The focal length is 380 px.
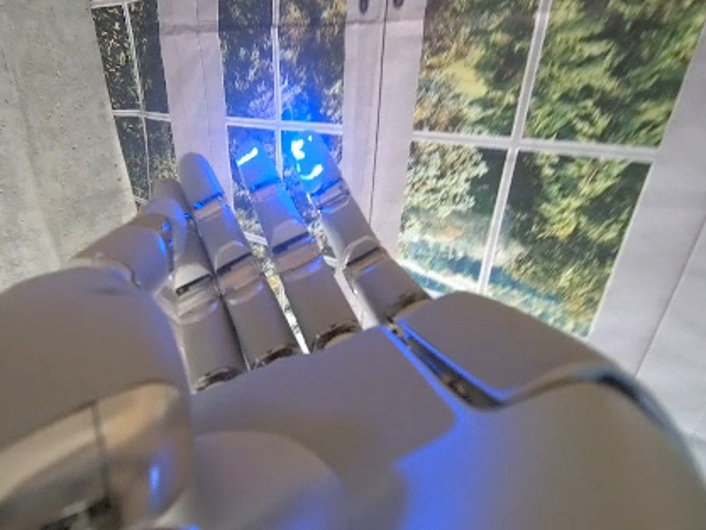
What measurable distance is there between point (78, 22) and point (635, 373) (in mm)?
1054

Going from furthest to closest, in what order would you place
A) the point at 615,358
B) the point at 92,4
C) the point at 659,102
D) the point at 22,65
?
the point at 92,4, the point at 22,65, the point at 615,358, the point at 659,102

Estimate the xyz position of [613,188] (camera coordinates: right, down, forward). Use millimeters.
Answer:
(251, -71, 447)

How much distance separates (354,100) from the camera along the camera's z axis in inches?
20.76

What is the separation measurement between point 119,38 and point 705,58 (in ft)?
2.832

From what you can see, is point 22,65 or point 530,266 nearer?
point 530,266

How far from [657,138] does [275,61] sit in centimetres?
44.8

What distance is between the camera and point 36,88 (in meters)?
0.635

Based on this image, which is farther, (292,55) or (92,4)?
(92,4)

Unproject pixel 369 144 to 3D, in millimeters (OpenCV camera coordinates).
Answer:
(18, -152, 538)

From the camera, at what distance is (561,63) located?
1.412ft

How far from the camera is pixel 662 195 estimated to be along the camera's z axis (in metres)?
0.434

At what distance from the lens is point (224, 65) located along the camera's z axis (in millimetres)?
595

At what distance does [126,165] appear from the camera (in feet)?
2.738

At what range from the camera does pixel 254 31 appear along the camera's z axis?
552 millimetres

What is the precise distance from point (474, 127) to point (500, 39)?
0.272ft

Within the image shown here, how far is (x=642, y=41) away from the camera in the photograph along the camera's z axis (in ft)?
1.323

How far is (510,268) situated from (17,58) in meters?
0.898

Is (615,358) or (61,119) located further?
(61,119)

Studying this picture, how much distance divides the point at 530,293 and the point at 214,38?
1.899 feet

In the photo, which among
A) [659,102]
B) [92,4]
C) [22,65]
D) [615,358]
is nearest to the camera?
[659,102]

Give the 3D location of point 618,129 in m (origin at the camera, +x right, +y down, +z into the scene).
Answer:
(0.246, -0.121, 0.431)

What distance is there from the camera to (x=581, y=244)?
0.476 metres
